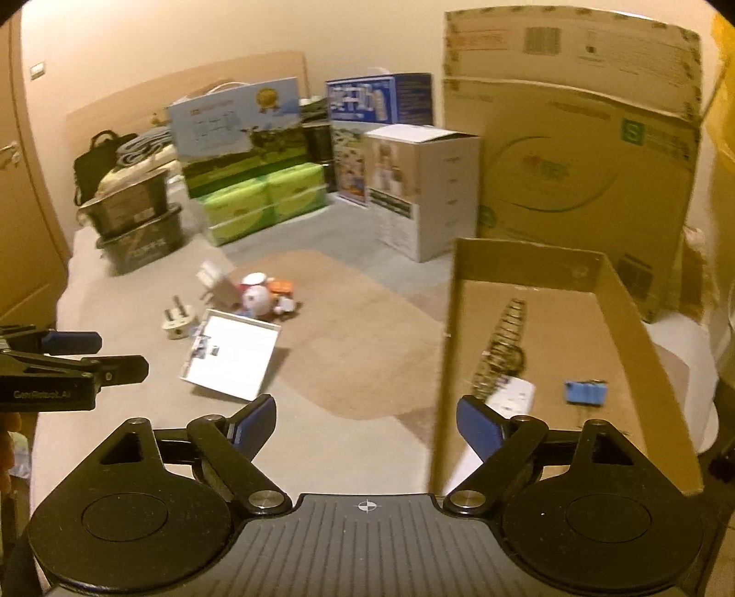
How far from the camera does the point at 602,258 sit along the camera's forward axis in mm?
371

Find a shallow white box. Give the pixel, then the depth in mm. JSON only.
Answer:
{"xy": [239, 358], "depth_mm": 337}

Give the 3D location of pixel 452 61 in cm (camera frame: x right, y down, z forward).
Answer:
(13.5, -40.0, 41.4)

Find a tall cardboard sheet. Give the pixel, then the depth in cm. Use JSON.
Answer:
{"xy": [573, 137], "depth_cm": 33.0}

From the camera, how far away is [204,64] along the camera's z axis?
1226 mm

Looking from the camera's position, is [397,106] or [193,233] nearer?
[397,106]

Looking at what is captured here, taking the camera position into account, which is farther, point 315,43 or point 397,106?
point 315,43

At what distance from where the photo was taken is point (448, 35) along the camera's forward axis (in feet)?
1.284

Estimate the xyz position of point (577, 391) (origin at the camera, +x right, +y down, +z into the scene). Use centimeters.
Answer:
(20.1, 7.0, 27.6)

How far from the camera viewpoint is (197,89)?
124.3 cm

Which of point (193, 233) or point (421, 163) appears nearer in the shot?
point (421, 163)

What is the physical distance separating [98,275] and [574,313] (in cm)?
89.5

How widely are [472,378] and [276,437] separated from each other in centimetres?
19.3

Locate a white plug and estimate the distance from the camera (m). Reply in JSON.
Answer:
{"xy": [177, 323], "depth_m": 0.400}

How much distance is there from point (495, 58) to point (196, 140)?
0.534m

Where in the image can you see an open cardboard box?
(452, 323)

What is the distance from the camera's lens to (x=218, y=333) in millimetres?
352

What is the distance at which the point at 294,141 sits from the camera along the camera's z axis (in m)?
0.650

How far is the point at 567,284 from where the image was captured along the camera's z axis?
1.355 ft

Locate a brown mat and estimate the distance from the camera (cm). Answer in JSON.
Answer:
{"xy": [348, 331], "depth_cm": 39.4}

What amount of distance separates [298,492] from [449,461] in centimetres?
12.4

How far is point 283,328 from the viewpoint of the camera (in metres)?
0.410

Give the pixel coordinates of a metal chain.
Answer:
(500, 348)
